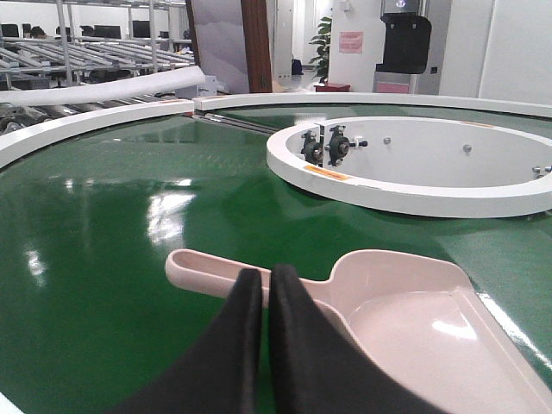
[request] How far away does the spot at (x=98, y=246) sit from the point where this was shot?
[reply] 51.9 cm
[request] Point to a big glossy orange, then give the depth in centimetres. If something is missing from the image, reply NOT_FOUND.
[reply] NOT_FOUND
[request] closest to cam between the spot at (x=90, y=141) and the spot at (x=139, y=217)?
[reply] the spot at (x=139, y=217)
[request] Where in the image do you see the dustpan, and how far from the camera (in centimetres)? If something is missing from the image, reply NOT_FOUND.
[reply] (x=414, y=319), 38.5 cm
